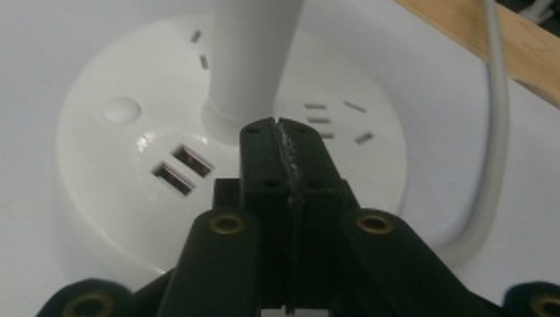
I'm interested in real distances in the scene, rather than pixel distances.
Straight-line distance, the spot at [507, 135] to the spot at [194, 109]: 139 mm.
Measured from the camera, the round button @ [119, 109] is 134 mm away.
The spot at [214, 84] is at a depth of 123 mm.
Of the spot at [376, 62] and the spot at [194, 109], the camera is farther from the spot at [376, 62].
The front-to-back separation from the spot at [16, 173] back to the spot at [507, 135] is 52 mm.
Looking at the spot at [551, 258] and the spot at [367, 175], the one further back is the spot at [551, 258].
